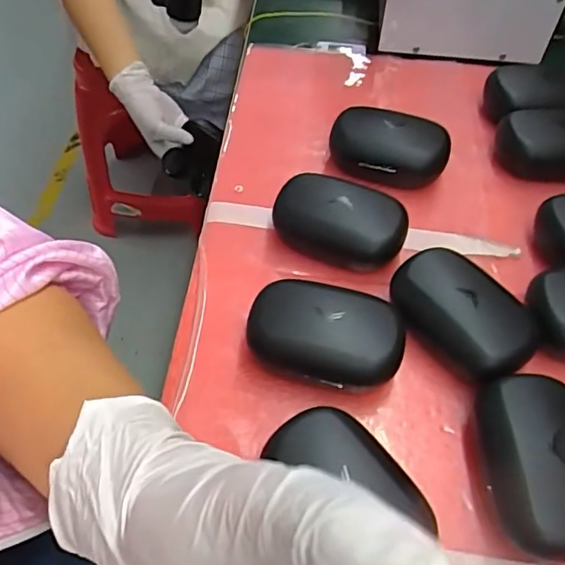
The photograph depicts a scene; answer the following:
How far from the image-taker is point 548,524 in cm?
23.5

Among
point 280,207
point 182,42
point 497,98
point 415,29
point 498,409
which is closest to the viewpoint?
point 498,409

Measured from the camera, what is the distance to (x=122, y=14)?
90.5 cm

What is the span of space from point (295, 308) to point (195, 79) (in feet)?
2.593

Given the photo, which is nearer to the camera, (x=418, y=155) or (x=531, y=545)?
(x=531, y=545)

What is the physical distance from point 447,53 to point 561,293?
0.290 metres

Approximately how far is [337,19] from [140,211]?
2.936 ft

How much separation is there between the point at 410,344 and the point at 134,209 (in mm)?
1135

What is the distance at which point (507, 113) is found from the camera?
422 mm

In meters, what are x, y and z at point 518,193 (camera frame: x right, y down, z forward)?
(0.174, -0.065, 0.399)

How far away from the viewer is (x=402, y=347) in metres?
0.307

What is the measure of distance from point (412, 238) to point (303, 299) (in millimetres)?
114

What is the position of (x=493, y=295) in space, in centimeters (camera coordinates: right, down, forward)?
(12.1, 0.7, 31.0)

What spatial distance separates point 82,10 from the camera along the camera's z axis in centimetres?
85.1

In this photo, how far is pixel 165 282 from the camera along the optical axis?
4.766ft

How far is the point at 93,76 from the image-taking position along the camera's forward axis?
1066 mm

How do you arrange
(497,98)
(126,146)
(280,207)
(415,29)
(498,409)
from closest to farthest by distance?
(498,409), (280,207), (497,98), (415,29), (126,146)

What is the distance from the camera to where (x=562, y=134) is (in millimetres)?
398

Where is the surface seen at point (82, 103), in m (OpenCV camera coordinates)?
(-0.435, -0.390, 1.178)

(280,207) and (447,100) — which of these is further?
(447,100)

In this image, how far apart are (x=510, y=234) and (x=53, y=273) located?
298mm

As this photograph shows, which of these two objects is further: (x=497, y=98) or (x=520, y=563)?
(x=497, y=98)

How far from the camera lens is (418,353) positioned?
31.2 cm
